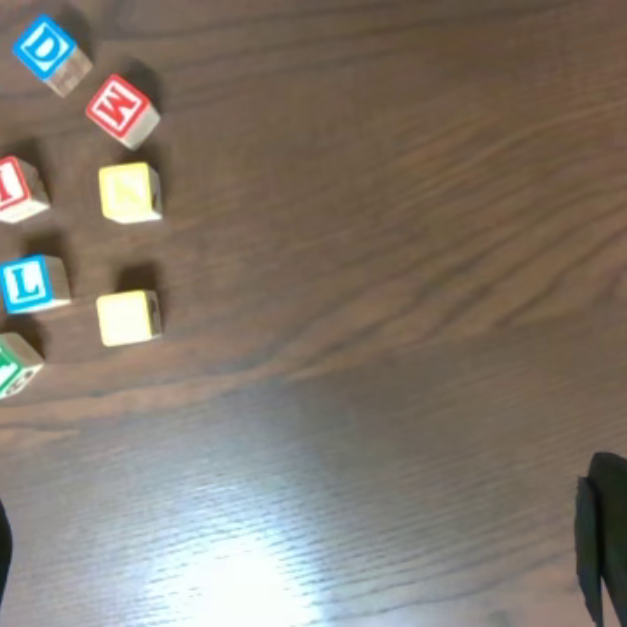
The photo places the green cube at <6, 363> at a depth of 14 in.
Seen from the wrist camera, the green cube at <6, 363> is offset from the fingertips by 7 in left.
